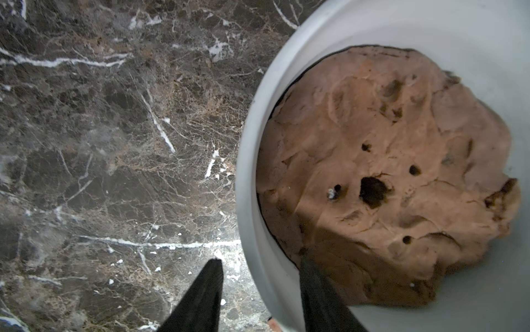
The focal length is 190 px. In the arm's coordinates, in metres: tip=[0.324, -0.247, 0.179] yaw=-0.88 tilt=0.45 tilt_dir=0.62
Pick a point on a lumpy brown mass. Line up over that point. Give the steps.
Lumpy brown mass: pixel (422, 216)
Where the gripper would land: (257, 197)
Gap right in the image ≈ 0.098 m
Gap up in the image ≈ 0.018 m (as if seen from straight overhead; perspective puts the point's pixel below the landing spot)
Image right, in the arm's axes = (cos(yaw), sin(yaw)) = (cos(-0.88), sin(-0.88)) = (0.637, -0.771)
Image up, in the arm's axes = (-sin(yaw), cos(yaw)) = (0.771, 0.637)
Move = gap right × image right + gap up × image up = 0.098 × (0.637, -0.771) + 0.018 × (0.771, 0.637) = (0.076, -0.064) m
New position = tip + move = (0.324, -0.247) + (0.076, -0.064) = (0.400, -0.311) m
Length of the move = √(0.076² + (-0.064)²) = 0.099 m
Lined up already (within 0.02 m)? 0.099 ≥ 0.02, so no
